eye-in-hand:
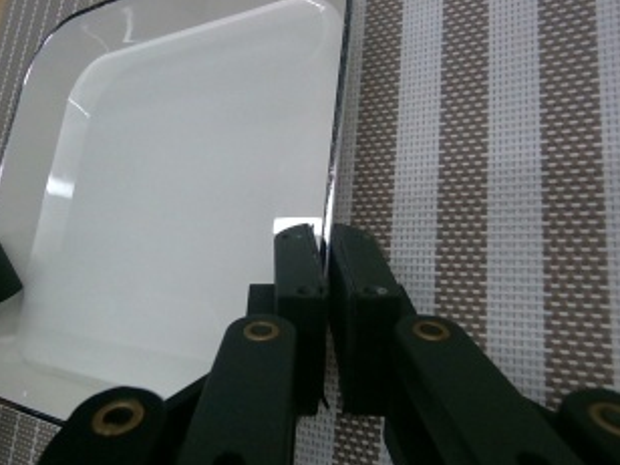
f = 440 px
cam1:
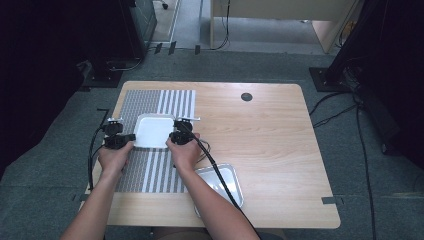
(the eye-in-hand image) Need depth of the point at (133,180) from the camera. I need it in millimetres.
161mm.
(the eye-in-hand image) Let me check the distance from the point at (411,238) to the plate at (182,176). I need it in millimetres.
80mm.
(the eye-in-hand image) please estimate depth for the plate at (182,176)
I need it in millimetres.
147mm.
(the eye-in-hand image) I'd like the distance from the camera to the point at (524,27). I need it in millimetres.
111mm.
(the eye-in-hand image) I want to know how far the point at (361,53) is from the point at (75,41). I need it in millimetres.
131mm.
